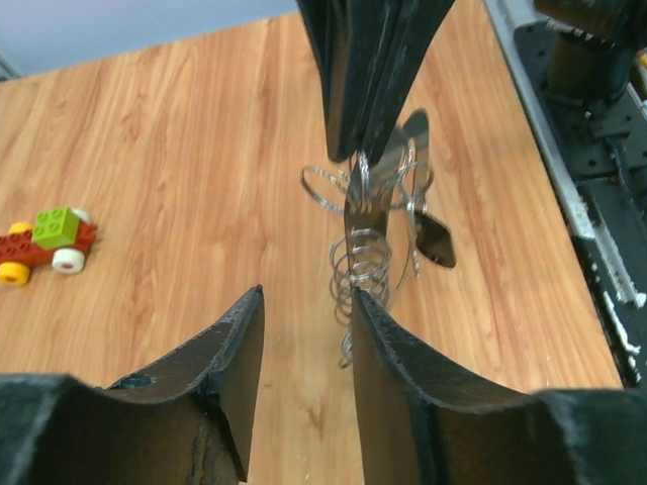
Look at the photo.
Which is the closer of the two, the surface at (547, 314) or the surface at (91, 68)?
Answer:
surface at (547, 314)
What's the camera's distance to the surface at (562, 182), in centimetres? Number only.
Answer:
36.9
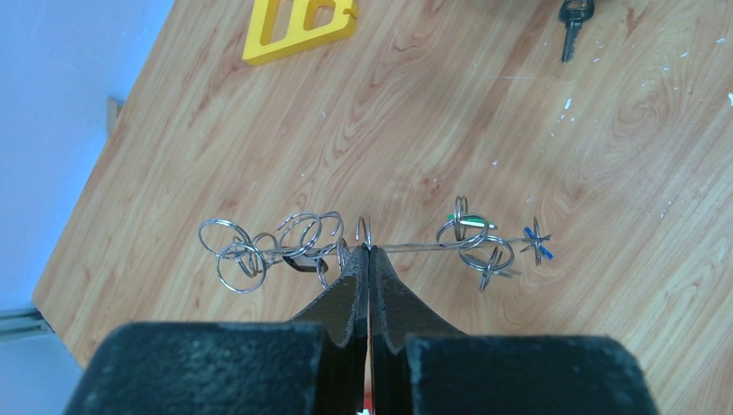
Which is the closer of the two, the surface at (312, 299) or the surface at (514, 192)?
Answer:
surface at (514, 192)
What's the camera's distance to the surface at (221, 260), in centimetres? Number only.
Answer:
40.3
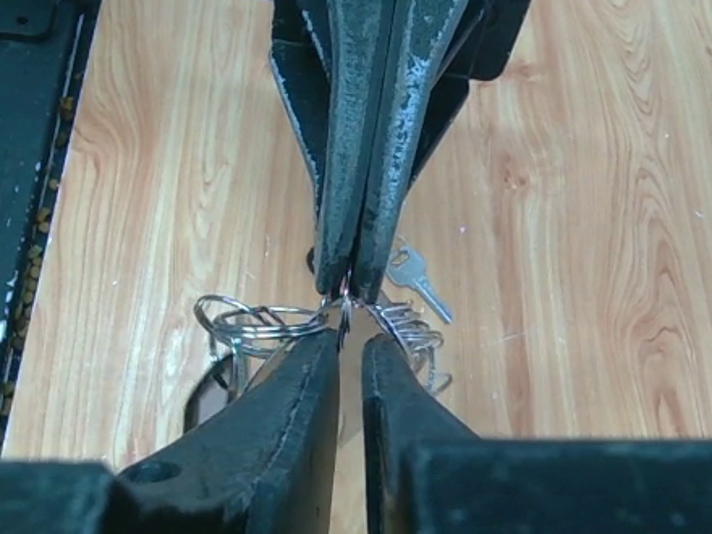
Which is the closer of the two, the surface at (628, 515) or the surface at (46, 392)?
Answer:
surface at (628, 515)
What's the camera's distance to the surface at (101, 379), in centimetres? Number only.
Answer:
35.7
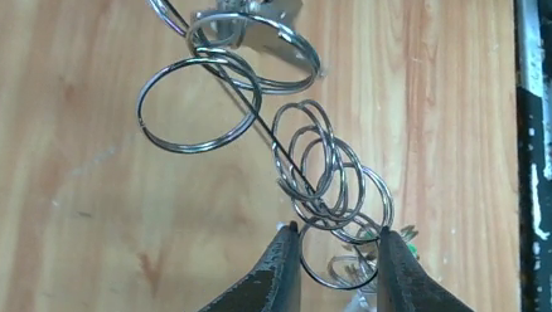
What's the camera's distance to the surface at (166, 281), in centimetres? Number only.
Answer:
29.4
